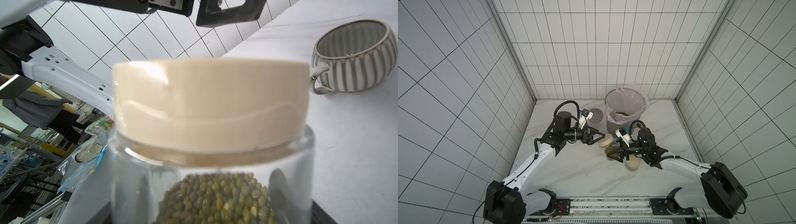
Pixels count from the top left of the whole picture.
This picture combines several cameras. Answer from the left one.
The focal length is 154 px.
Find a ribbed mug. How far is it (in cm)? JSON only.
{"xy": [355, 56], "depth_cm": 21.2}
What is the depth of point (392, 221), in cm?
15.9
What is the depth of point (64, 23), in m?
0.518
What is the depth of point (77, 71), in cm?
33.7
